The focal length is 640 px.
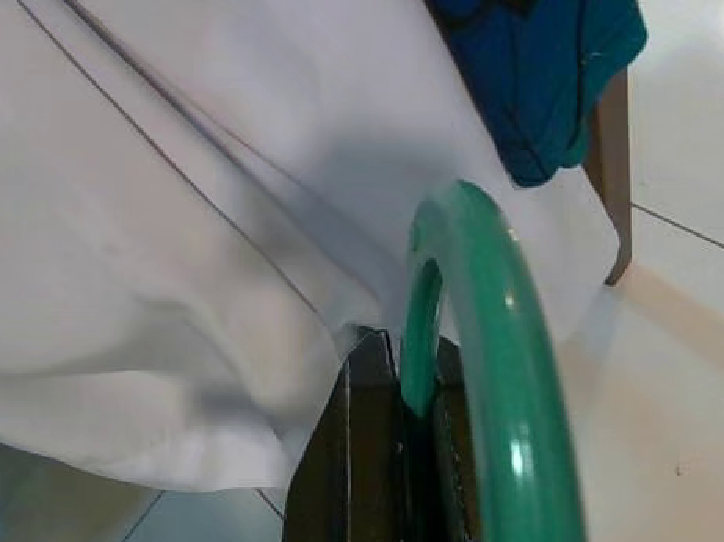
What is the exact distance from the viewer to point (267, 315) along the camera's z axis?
0.13 meters

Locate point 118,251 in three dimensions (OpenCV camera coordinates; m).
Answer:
(-0.045, -0.004, 0.118)

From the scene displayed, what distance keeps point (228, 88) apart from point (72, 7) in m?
0.03

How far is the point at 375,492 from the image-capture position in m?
0.07

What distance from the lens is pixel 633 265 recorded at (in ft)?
2.43

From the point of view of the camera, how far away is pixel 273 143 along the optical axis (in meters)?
0.12

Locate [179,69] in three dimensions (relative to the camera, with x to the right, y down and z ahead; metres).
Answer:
(-0.034, -0.038, 0.119)

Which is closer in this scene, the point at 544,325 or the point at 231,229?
the point at 544,325

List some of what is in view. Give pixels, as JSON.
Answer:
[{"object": "green hanger", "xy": [500, 419]}]

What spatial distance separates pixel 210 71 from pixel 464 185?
0.233 ft

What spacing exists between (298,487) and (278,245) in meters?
0.06

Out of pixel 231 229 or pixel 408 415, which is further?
pixel 231 229

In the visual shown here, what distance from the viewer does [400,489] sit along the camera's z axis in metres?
0.07

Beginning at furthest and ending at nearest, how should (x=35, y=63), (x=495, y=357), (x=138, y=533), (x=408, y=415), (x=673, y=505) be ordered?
(x=138, y=533), (x=673, y=505), (x=35, y=63), (x=408, y=415), (x=495, y=357)

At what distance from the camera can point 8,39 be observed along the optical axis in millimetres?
115

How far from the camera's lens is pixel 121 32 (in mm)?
117

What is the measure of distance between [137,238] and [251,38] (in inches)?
1.77

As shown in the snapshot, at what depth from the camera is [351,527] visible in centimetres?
6.7
